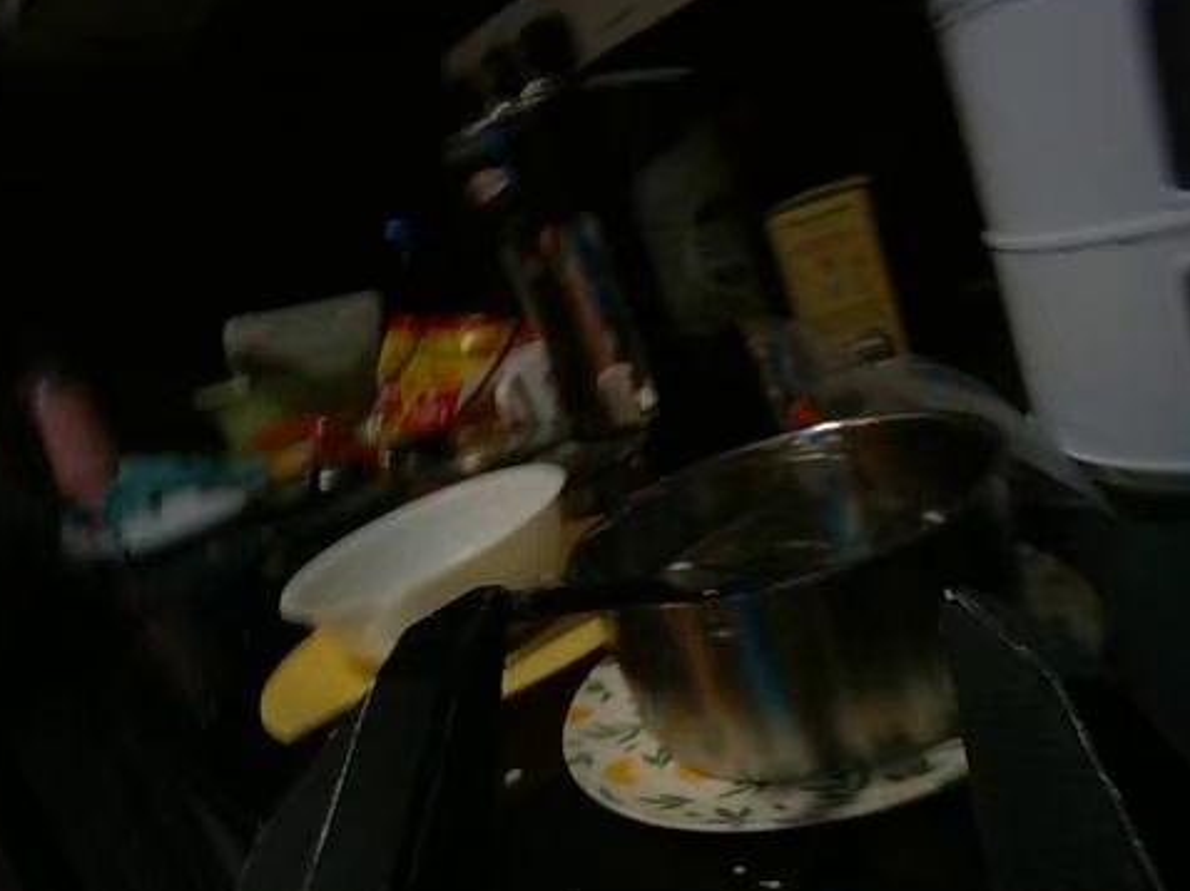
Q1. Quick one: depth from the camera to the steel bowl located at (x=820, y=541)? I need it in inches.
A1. 15.7 in.

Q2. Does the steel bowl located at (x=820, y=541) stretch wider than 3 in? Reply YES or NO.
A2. YES.

